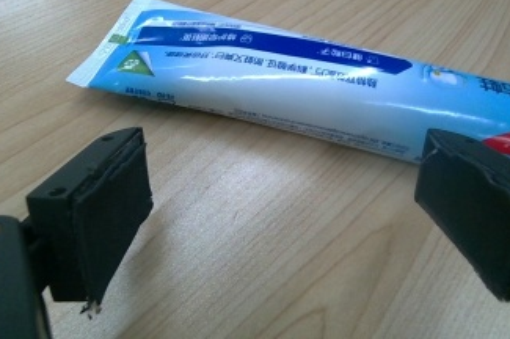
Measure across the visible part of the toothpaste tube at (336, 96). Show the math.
Actual size: about 3.5 cm
Edges: (327, 139), (349, 45)
Apparent size = sqrt((349 - 327)^2 + (139 - 45)^2) = 97 px
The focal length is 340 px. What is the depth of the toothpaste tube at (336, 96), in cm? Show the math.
Distance = focal length * actual size / apparent size = 340 * 3.5 / 97 = 12.3 cm
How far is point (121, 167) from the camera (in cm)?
8.0
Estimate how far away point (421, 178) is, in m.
0.094
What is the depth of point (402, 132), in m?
0.119
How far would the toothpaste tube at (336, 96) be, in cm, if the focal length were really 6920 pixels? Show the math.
Distance = focal length * actual size / apparent size = 6920 * 3.5 / 97 = 249.7 cm
